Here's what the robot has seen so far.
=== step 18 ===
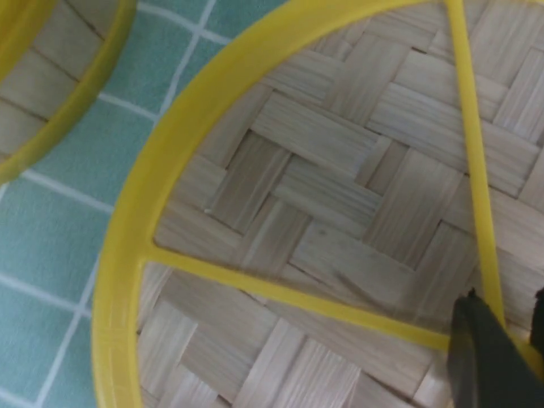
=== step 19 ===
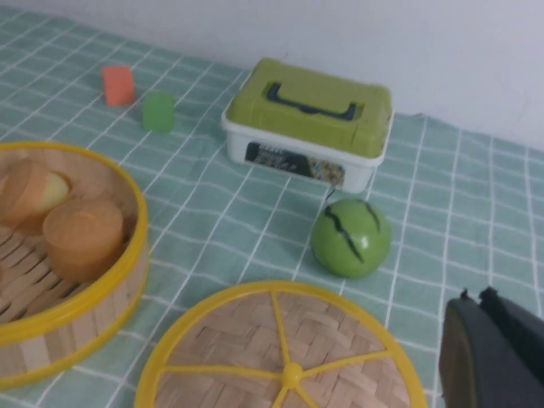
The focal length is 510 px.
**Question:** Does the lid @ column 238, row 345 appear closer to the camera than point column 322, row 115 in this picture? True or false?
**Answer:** True.

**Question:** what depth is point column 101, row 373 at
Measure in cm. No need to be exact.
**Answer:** 42 cm.

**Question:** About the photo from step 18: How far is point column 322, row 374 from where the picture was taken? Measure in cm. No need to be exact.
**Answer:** 15 cm.

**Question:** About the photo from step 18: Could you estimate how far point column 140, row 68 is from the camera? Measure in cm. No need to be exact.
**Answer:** 24 cm.

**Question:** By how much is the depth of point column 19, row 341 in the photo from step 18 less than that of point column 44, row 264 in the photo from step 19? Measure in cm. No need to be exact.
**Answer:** 24 cm.

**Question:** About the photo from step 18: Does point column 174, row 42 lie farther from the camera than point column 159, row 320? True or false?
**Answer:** True.

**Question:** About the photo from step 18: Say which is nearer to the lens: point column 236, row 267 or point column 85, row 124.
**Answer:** Point column 236, row 267.

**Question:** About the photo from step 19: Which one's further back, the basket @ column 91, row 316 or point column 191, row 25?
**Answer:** Point column 191, row 25.

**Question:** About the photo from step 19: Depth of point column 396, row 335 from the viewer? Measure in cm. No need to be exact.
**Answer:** 48 cm.

